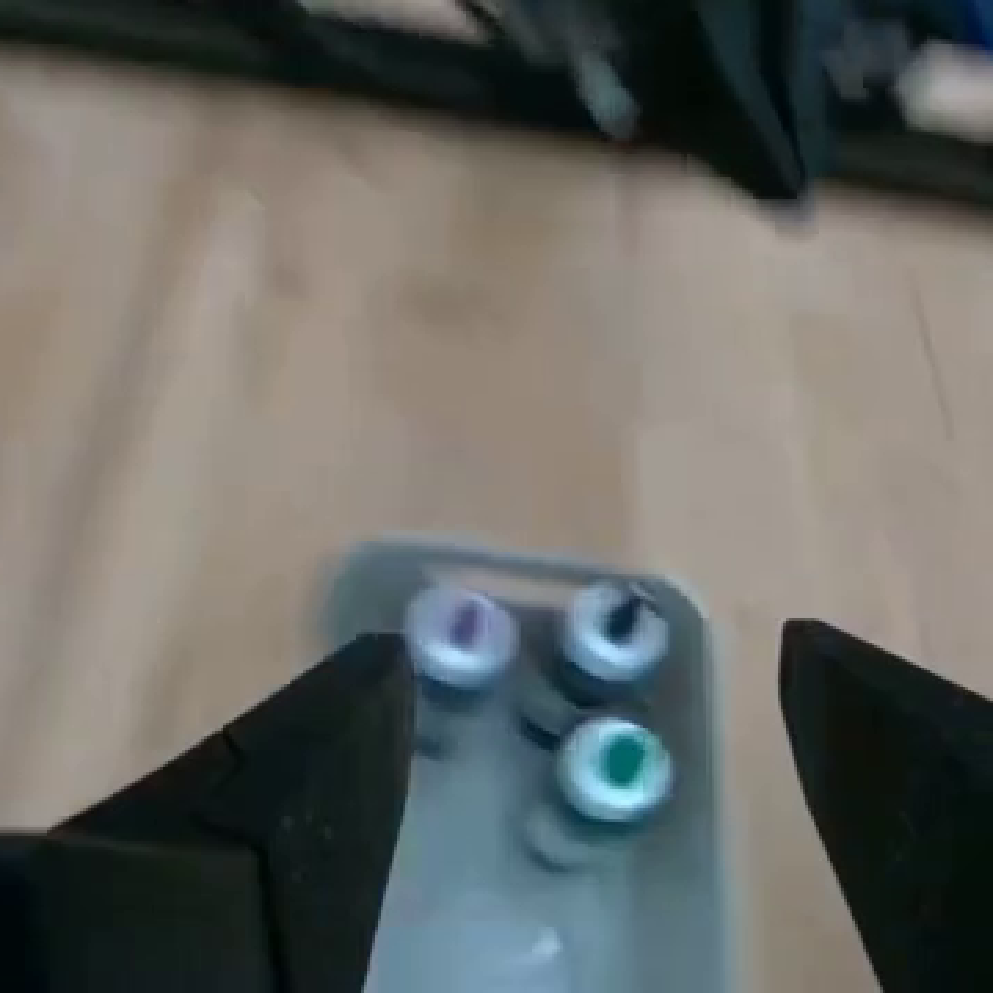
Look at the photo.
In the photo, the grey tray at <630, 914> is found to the right of the gripper.
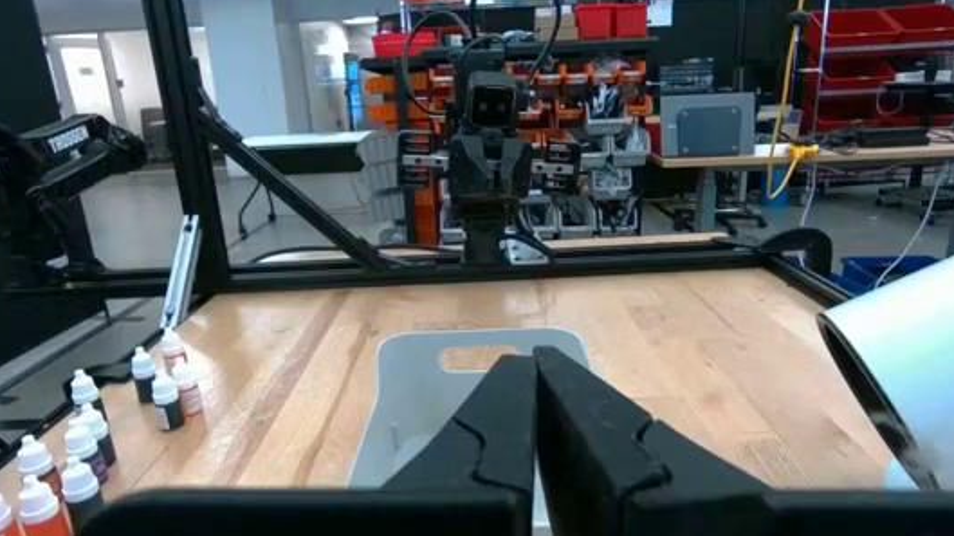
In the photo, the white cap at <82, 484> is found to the left of the gripper.
